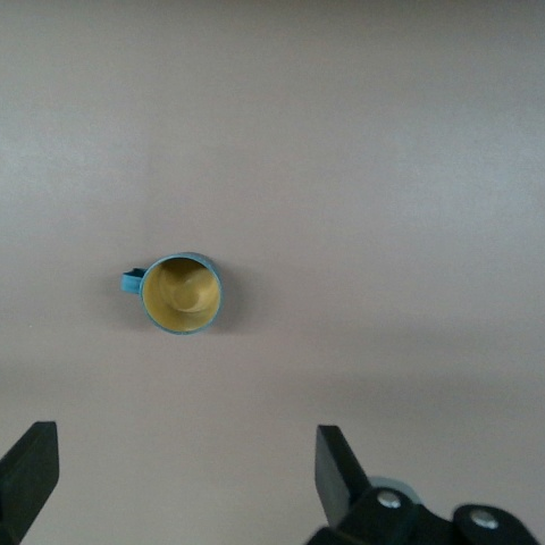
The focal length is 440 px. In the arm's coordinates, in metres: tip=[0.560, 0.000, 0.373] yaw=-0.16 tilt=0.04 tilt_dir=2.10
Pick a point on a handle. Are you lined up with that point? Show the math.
Handle: at (132, 278)
Going straight down, the gripper lands at: (215, 299)
Offset right in the picture ≈ -0.086 m
Offset up in the picture ≈ 0.031 m
Picture right, in the arm's axes = (cos(yaw), sin(yaw)) = (cos(-0.16), sin(-0.16)) = (0.987, -0.159)
Picture up, in the arm's axes = (-sin(yaw), cos(yaw)) = (0.159, 0.987)
Move = offset right · picture right + offset up · picture up = -0.086 · (0.987, -0.159) + 0.031 · (0.159, 0.987) = (-0.080, 0.044) m
New position = tip + move = (0.560, 0.000) + (-0.080, 0.044) = (0.480, 0.044) m
Distance to move = √((-0.080)² + 0.044²) = 0.091 m
Lined up (within 0.02 m)? 0.091 ≥ 0.02, so no
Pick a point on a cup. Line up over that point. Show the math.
Cup: at (177, 290)
Going straight down, the gripper lands at: (215, 299)
Offset right in the picture ≈ -0.047 m
Offset up in the picture ≈ 0.009 m
Picture right, in the arm's axes = (cos(yaw), sin(yaw)) = (cos(-0.16), sin(-0.16)) = (0.987, -0.159)
Picture up, in the arm's axes = (-sin(yaw), cos(yaw)) = (0.159, 0.987)
Move = offset right · picture right + offset up · picture up = -0.047 · (0.987, -0.159) + 0.009 · (0.159, 0.987) = (-0.045, 0.016) m
New position = tip + move = (0.560, 0.000) + (-0.045, 0.016) = (0.515, 0.016) m
Distance to move = √((-0.045)² + 0.016²) = 0.048 m
Lined up before moving (within 0.02 m)? 0.048 ≥ 0.02, so no
